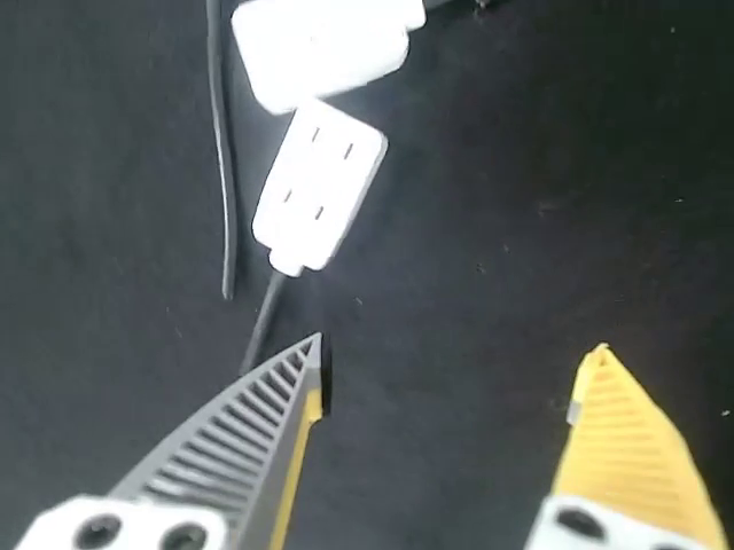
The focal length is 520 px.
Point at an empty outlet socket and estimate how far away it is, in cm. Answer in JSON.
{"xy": [319, 189], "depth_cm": 16.3}
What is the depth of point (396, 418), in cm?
19.9
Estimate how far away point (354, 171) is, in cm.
15.8
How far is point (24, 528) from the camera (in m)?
0.244
